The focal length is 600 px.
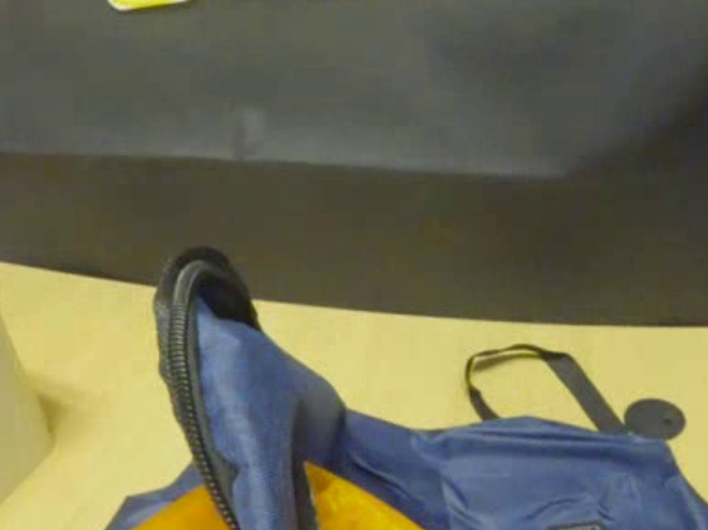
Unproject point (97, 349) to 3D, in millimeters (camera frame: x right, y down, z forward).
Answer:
(-262, 101, 578)

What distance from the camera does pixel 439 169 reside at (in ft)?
1.753

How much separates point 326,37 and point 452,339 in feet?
1.124

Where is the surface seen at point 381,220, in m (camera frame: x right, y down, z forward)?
(0.027, -0.050, 0.577)

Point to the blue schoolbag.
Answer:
(553,529)

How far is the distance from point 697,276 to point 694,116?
0.592ft

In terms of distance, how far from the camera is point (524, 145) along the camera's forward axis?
0.503 m

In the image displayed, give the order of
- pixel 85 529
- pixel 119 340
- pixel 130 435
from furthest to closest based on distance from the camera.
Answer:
1. pixel 119 340
2. pixel 130 435
3. pixel 85 529

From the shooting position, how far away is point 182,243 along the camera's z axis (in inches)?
26.02

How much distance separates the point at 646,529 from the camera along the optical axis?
299 millimetres

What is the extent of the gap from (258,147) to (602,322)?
40.1 centimetres

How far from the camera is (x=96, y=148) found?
62.6cm

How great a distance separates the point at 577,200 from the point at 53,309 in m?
0.591

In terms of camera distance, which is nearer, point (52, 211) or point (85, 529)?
point (85, 529)

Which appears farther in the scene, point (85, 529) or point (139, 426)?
point (139, 426)

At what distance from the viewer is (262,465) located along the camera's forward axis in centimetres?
11.7

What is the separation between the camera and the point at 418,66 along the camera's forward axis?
0.494 m

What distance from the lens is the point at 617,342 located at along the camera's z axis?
55.9 cm
